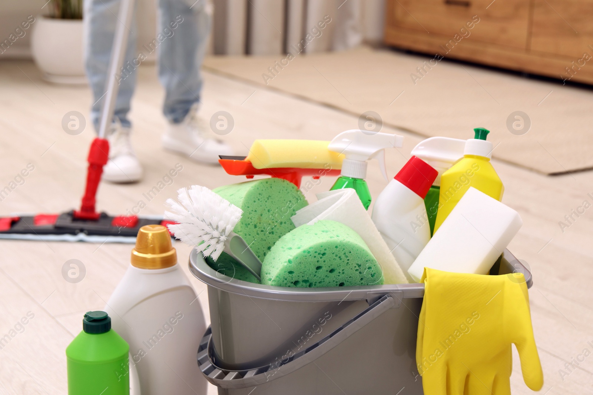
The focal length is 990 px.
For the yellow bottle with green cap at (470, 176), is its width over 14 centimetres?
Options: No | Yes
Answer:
No
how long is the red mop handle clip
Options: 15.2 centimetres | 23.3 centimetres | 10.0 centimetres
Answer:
15.2 centimetres
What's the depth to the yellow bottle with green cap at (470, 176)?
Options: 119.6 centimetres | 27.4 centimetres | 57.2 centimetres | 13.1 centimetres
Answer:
119.6 centimetres
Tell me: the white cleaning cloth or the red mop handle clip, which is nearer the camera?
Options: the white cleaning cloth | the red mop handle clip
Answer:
the white cleaning cloth
